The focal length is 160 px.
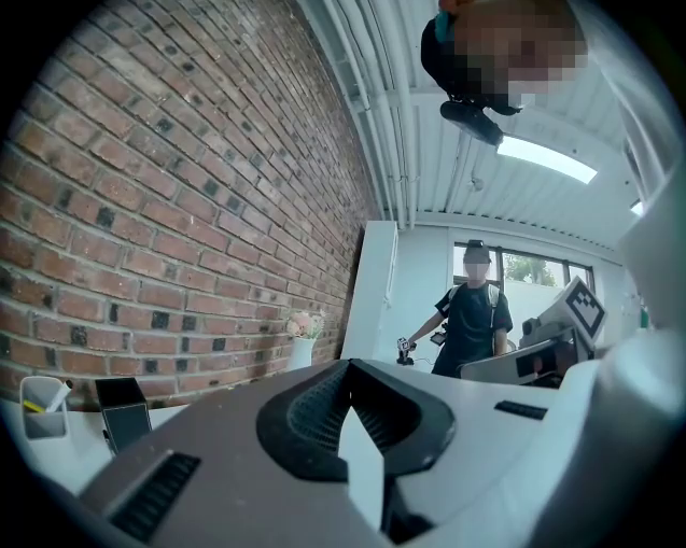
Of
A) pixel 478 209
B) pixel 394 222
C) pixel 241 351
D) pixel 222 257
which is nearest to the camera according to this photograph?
pixel 222 257

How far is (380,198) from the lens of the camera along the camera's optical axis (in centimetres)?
197.0

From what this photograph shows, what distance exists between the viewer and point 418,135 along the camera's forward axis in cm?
124.9

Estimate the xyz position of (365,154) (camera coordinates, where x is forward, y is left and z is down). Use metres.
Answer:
(1.354, -0.215, -1.151)

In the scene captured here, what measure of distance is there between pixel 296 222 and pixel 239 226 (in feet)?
0.895

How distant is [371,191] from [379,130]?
611mm

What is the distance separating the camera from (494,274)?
7.065 ft

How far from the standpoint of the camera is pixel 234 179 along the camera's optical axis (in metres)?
0.380

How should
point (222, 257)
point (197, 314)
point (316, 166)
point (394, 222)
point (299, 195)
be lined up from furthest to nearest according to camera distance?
point (394, 222) → point (316, 166) → point (299, 195) → point (222, 257) → point (197, 314)

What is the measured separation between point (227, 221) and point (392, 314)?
2.249 metres

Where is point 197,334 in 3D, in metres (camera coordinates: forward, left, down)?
(0.333, 0.387, 0.159)

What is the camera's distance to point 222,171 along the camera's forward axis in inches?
13.46

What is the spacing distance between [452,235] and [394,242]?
5.655ft

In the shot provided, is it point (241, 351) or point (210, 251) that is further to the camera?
point (241, 351)

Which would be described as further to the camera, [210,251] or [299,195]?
[299,195]

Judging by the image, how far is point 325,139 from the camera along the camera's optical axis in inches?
29.60

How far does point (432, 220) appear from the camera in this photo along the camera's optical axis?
2387mm

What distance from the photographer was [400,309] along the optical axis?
2.238 meters

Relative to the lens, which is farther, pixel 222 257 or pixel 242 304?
pixel 242 304

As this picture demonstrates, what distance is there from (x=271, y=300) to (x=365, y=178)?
4.649 ft

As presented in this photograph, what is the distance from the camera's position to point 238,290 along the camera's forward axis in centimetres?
45.2

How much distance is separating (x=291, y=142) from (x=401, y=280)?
2197 mm

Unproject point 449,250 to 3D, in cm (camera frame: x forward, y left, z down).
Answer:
(227.0, -166.7, -37.5)
